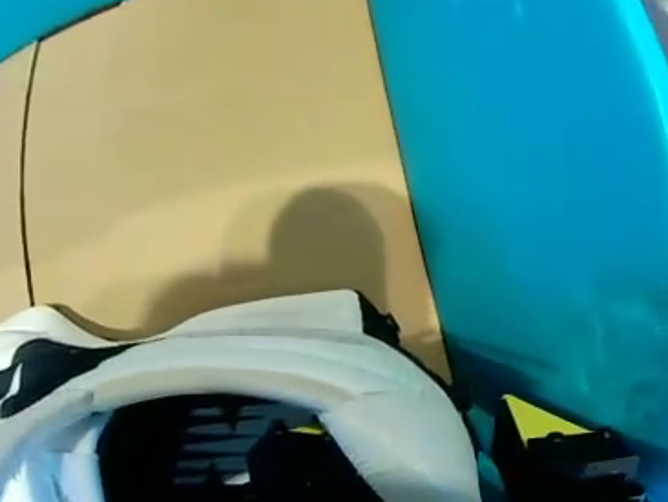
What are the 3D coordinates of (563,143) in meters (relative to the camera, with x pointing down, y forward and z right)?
(-0.024, 0.071, 0.049)

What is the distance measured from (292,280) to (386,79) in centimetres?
10.6

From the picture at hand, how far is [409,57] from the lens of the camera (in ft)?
0.474

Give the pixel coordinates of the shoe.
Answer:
(201,366)

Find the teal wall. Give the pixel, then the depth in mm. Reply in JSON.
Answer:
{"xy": [546, 137], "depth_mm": 76}

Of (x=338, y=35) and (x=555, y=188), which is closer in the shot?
(x=555, y=188)

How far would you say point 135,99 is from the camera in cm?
16.8

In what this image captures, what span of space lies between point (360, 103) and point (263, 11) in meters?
0.077

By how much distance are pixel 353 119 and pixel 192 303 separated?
113 mm

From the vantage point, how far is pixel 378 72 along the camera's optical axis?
0.180 meters

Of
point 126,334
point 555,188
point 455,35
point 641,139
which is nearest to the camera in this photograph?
point 641,139

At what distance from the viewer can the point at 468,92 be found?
10.7cm

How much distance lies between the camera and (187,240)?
0.551 ft

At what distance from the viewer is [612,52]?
50 millimetres

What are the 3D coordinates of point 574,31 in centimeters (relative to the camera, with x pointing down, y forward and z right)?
(-4.6, 5.8, 4.5)

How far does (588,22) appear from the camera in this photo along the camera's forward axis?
53 mm

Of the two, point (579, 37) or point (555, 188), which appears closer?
point (579, 37)

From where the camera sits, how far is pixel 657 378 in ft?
0.174
